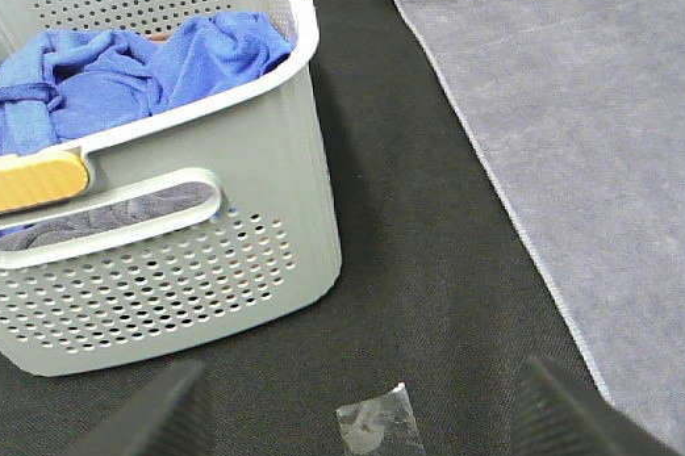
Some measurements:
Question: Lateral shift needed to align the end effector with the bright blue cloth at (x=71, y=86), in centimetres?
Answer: 20.9 cm to the left or so.

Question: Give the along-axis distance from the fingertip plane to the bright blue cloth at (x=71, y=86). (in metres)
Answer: Roughly 0.395 m.

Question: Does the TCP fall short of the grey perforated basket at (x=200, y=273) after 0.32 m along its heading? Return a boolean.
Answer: false

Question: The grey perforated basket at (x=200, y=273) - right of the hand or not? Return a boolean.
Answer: false

